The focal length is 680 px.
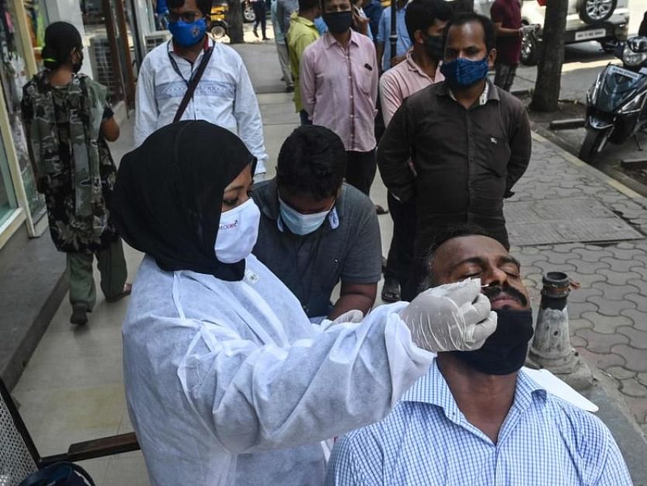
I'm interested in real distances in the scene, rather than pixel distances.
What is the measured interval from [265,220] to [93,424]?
4.87 ft

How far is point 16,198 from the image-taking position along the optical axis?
4.88 m

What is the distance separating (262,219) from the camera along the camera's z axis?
2.44m

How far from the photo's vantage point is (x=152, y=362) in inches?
46.1

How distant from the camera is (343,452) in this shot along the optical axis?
167 centimetres

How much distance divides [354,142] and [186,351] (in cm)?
360

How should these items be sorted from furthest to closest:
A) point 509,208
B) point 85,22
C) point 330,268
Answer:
1. point 85,22
2. point 509,208
3. point 330,268

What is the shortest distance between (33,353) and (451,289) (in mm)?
3267

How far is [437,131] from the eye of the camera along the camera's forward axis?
3157mm

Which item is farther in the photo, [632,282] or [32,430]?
[632,282]

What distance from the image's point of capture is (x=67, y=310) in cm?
423

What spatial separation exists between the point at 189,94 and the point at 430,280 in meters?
2.09

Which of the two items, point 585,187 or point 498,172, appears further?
point 585,187

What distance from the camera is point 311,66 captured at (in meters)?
4.49

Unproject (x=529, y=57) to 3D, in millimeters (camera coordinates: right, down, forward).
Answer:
(3759, -3379, 12545)

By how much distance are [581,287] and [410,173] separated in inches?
70.6

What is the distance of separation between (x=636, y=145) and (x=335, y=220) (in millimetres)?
6423

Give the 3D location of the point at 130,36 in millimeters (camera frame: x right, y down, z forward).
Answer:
(-3004, -3200, 10439)

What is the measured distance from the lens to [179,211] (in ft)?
4.26

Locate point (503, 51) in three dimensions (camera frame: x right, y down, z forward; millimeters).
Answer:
(2283, -2430, 8719)

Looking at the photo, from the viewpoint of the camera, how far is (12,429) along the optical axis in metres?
1.86

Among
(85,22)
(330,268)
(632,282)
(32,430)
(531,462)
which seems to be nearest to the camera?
(531,462)
